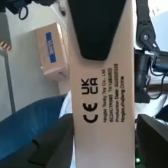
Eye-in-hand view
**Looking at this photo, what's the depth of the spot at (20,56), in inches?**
About 109.1 in.

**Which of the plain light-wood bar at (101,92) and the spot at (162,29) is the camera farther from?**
The spot at (162,29).

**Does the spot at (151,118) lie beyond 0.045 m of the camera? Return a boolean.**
True

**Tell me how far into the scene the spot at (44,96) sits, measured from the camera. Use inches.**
About 123.7 in.

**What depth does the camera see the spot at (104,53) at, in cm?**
About 9.1 cm.

